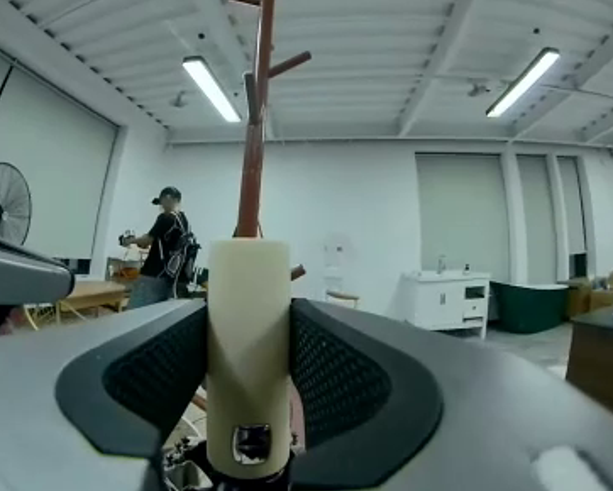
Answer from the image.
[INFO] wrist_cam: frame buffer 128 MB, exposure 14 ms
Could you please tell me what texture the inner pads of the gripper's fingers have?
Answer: They have a fine, mesh-like grid texture.
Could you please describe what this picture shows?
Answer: A gripper's two dark fingers are on either side of a cream cylindrical object, with a brown wooden stand with pegs behind it and a person in a black cap and backpack standing in a large white room.
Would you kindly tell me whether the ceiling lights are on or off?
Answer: The ceiling lights are on.
Looking at this photo, is the point at [364, 60] or the coat stand at [253, 134] farther from where the picture was taken?
Answer: point at [364, 60]
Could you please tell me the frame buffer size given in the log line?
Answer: The frame buffer size is 128 MB.
what is distance of the point at [212, 137] to the camera
Measure in metres. Leave out the unit.
Answer: 3.46
